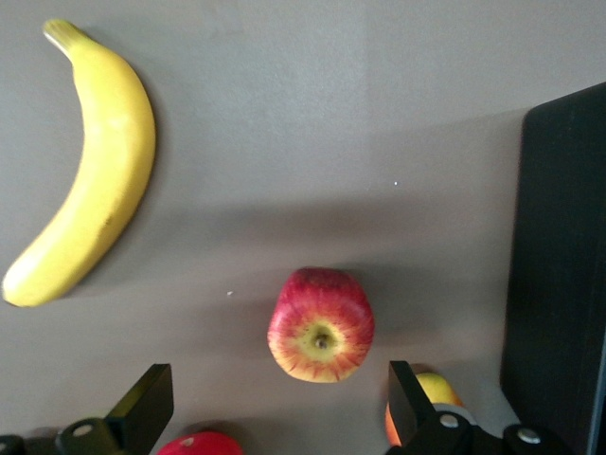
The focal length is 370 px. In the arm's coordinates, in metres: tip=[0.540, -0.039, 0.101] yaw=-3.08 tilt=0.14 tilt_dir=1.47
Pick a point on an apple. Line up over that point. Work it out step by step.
Apple: at (321, 324)
Where the gripper would land: (290, 318)
Error right in the picture ~ 0.018 m
Error up in the picture ~ -0.005 m
Picture right, in the arm's axes = (cos(yaw), sin(yaw)) = (cos(-3.08), sin(-3.08)) = (-0.998, -0.062)
Picture up, in the arm's axes = (-sin(yaw), cos(yaw)) = (0.062, -0.998)
Move = error right * picture right + error up * picture up = 0.018 * (-0.998, -0.062) + (-0.005) * (0.062, -0.998) = (-0.018, 0.004) m
Goal = tip + move = (0.540, -0.039) + (-0.018, 0.004) = (0.522, -0.035) m
Length of the move = sqrt((-0.018)**2 + 0.004**2) = 0.018 m
Lined up before the move (within 0.02 m)? 0.018 < 0.02, so yes
